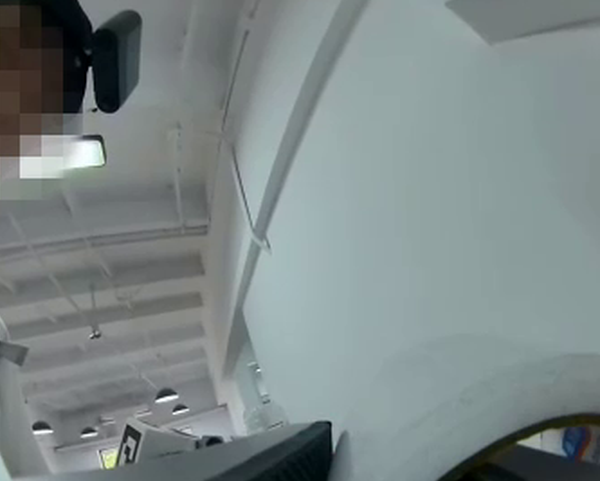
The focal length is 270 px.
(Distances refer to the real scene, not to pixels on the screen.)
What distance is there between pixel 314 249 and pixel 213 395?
23.296 ft

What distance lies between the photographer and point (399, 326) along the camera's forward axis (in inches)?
26.52

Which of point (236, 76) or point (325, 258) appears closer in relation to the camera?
point (325, 258)

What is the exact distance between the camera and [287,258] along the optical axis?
135.3 cm

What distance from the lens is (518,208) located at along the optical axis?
380 millimetres

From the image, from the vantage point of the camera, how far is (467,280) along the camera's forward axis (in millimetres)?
478

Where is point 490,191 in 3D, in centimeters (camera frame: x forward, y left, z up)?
(42.9, -34.6, 10.3)

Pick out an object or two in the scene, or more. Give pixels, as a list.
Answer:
- tape roll (503,388)

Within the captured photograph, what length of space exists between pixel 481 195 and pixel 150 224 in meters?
2.873

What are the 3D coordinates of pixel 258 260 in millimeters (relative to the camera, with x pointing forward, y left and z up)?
(1822, 275, -127)

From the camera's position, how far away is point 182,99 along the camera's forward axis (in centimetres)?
188.2

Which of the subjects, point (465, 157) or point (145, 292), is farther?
point (145, 292)

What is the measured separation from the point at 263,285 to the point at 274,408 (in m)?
0.896

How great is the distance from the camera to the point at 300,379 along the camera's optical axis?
1373mm

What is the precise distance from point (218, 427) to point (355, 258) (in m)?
7.340

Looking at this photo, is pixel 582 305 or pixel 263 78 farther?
pixel 263 78

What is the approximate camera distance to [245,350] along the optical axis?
3560 mm

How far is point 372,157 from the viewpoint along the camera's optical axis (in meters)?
0.744
